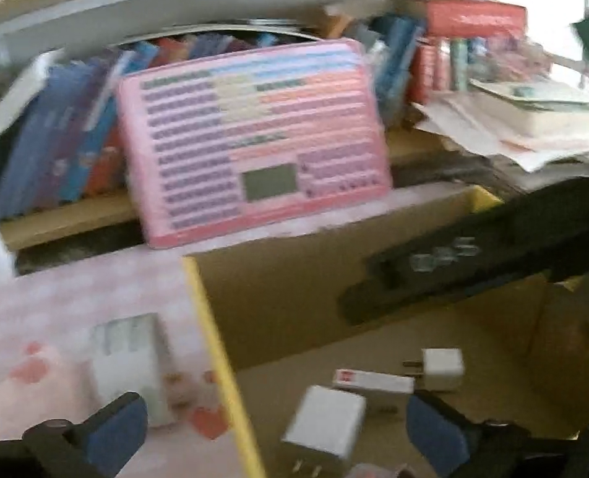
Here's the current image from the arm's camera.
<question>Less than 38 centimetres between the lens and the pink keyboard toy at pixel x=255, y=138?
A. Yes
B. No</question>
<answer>B. No</answer>
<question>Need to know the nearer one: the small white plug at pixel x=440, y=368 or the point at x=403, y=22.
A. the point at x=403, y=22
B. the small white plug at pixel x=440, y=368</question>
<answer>B. the small white plug at pixel x=440, y=368</answer>
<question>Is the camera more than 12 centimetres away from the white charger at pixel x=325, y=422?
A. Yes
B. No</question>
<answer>A. Yes</answer>
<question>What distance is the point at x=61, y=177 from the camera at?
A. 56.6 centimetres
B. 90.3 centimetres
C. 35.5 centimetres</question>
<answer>A. 56.6 centimetres</answer>
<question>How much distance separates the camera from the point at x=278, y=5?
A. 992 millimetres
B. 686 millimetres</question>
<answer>B. 686 millimetres</answer>
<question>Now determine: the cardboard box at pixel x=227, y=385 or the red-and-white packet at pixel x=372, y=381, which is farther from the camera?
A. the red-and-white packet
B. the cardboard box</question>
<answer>A. the red-and-white packet</answer>
